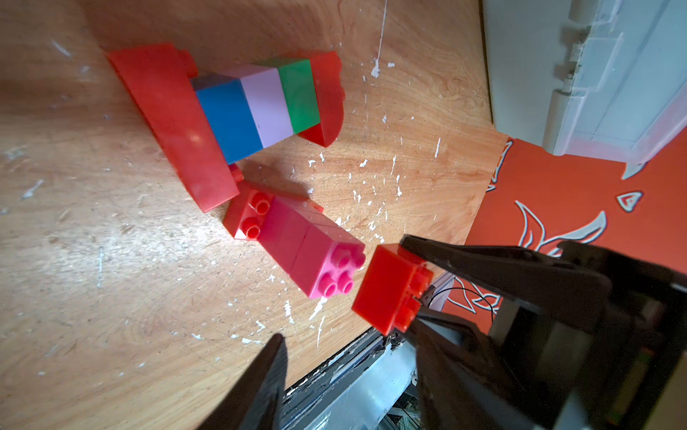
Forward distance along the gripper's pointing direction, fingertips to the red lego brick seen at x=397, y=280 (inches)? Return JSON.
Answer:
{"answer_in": 0.9}
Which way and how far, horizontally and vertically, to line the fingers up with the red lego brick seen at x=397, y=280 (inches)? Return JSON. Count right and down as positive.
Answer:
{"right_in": 0.9, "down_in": -0.4}
